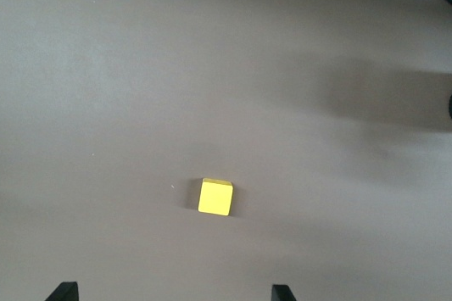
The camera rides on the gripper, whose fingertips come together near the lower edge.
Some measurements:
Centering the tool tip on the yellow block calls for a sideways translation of four centimetres right.
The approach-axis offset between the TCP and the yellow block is thirty-seven centimetres.
